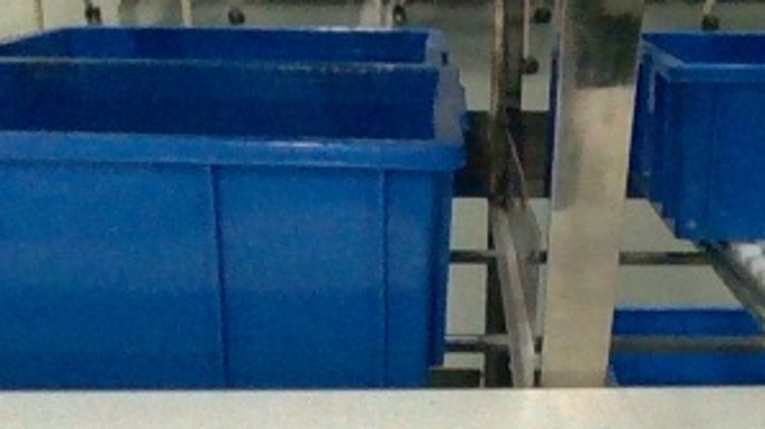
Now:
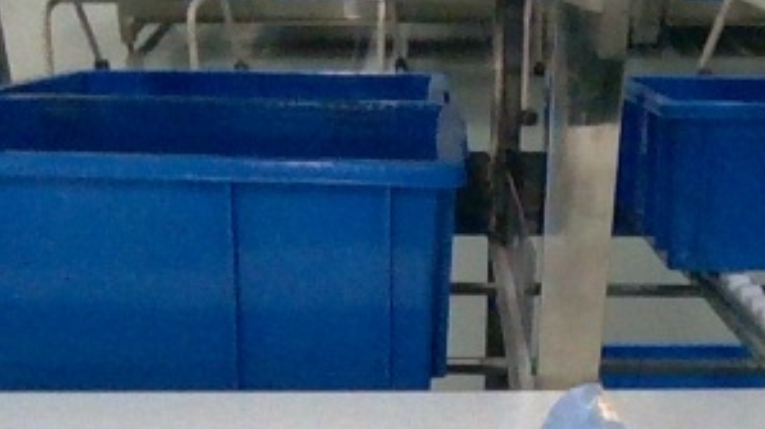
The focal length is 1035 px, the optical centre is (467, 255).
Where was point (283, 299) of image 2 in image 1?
[271, 288]
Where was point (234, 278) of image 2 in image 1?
[218, 266]
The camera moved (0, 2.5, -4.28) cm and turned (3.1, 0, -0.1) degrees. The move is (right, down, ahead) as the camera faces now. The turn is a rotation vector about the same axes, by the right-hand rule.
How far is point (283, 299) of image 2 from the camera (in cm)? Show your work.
In image 1: (271, 288)
Lens distortion: small
Corrected for the turn = (271, 288) rotated by (-3.1, 0, 0.1) degrees = (270, 344)
Parallax in y = 344 - 299 = 45 px
Pixels from centre = 344 - 255 = 89 px
Depth = (focal length * move down - pixels from centre * move ahead) / parallax = (1035 * 2.5 - 89 * (-4.28)) / 45 = (2587.5 - (-380.92)) / 45 = 2968.42 / 45 = 66.0 cm
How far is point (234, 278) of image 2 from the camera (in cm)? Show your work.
In image 1: (218, 266)
Lens distortion: small
Corrected for the turn = (218, 266) rotated by (-3.1, 0, 0.1) degrees = (217, 322)
Parallax in y = 322 - 278 = 44 px
Pixels from centre = 322 - 255 = 67 px
Depth = (focal length * move down - pixels from centre * move ahead) / parallax = (1035 * 2.5 - 67 * (-4.28)) / 44 = (2587.5 - (-286.76)) / 44 = 2874.26 / 44 = 65.3 cm
